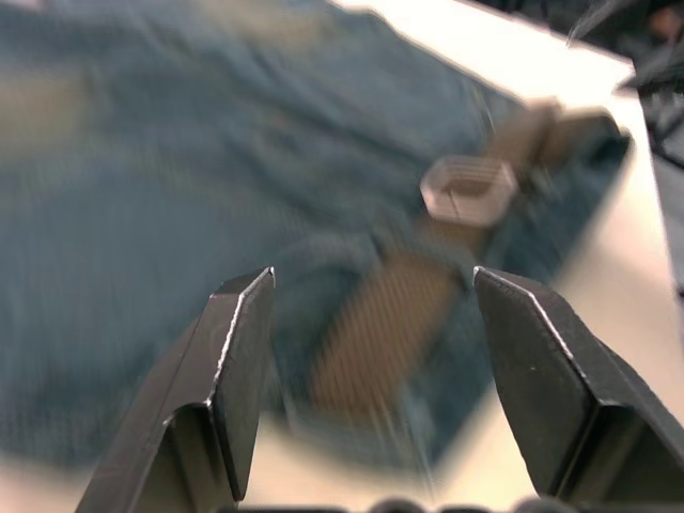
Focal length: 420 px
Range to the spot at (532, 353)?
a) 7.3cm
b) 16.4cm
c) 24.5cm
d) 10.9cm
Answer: a) 7.3cm
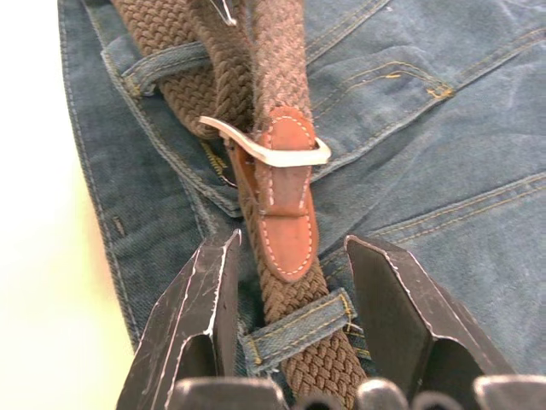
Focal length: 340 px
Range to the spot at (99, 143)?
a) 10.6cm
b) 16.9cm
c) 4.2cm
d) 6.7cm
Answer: b) 16.9cm
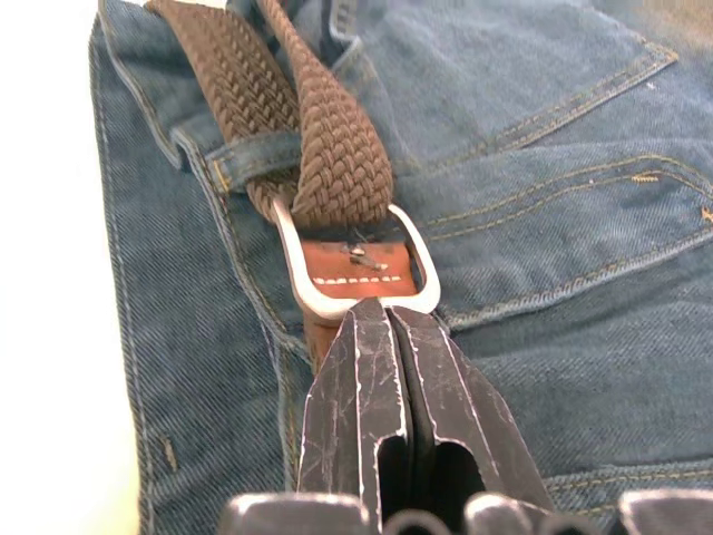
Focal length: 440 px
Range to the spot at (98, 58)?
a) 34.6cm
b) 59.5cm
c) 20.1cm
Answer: c) 20.1cm
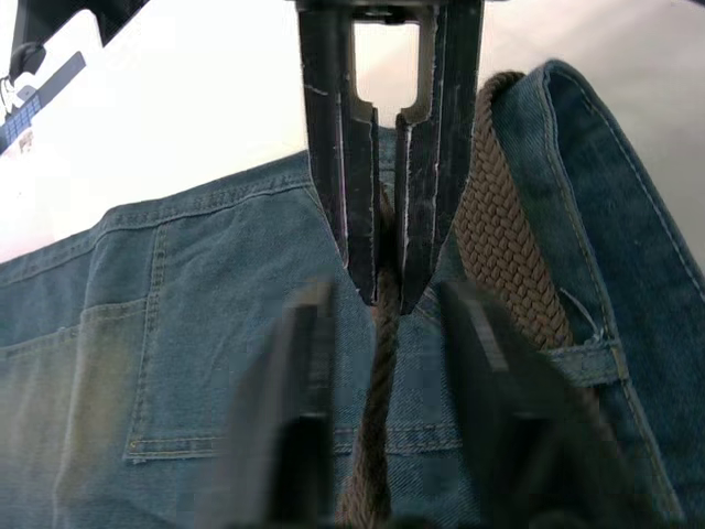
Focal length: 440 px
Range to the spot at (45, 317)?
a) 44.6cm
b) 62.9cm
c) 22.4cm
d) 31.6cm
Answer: d) 31.6cm
